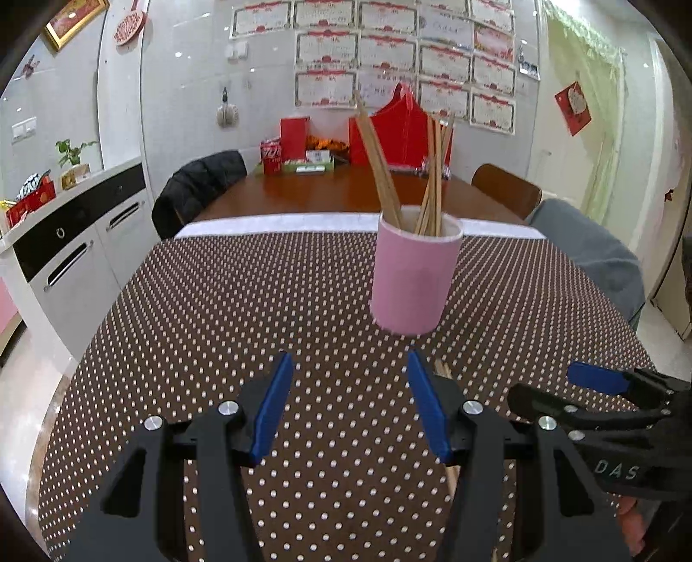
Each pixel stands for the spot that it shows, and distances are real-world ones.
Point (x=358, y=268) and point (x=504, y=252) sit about 27.8 cm from each other.
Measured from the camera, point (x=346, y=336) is 25.9 cm away.
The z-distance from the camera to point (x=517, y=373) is 21.8 cm.
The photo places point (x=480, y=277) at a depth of 35.0 cm.
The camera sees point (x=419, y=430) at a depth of 18.1 cm.
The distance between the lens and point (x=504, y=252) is 42.0 cm.
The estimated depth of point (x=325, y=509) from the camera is 13.1 cm.
